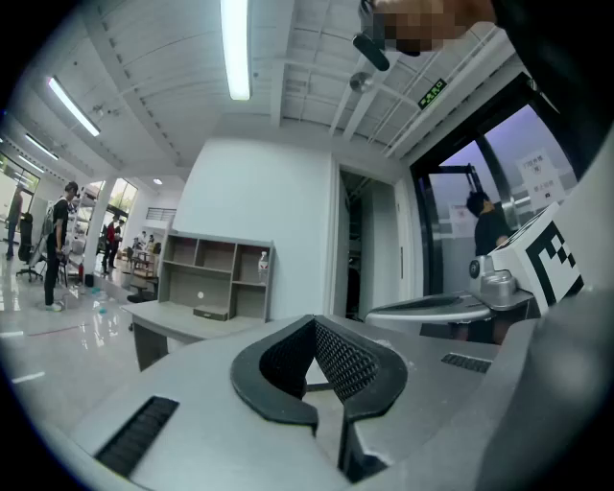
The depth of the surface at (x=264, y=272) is 1.0 m.
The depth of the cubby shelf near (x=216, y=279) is 1.0 m.
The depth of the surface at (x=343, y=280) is 1.6 m.
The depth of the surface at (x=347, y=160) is 1.5 m.
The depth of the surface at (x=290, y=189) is 1.3 m.
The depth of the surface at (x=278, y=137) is 1.3 m.
